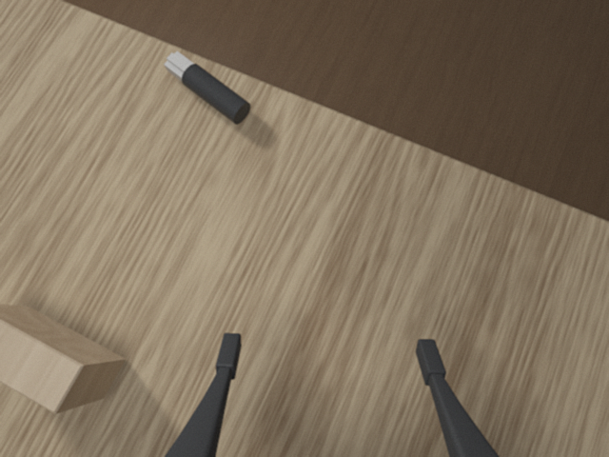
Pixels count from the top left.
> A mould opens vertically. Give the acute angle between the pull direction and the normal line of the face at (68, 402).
90 degrees
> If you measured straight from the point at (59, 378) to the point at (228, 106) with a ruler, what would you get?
15.9 centimeters
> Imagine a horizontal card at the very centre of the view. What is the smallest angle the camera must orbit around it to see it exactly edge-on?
76 degrees
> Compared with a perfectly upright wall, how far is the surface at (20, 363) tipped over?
90 degrees
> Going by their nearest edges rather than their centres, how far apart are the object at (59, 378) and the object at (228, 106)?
14.2 centimeters
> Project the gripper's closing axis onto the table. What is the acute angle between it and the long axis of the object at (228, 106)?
37 degrees
